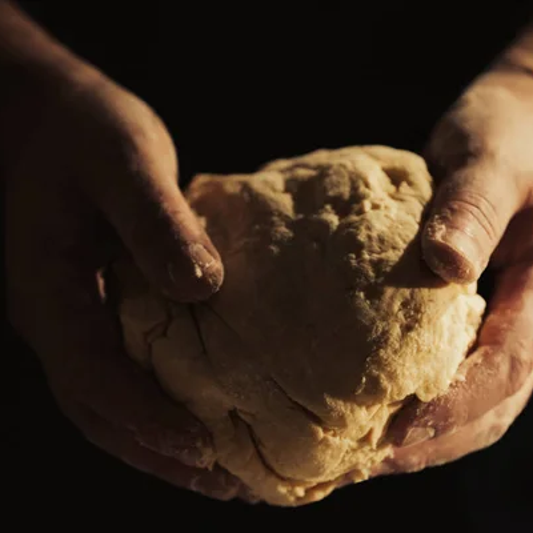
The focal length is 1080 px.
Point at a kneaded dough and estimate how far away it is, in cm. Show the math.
Pixel: (308, 317)
Opposite edges: (239, 477), (383, 147)
Apparent size = √((383 - 239)² + (477 - 147)²) = 360 px
Physical size ≈ 14.5 cm
Distance = focal length × physical size / apparent size = 1080 × 14.5 / 360 = 43.5 cm
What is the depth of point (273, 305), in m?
0.431
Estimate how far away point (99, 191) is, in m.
0.463
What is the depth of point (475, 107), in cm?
48.2
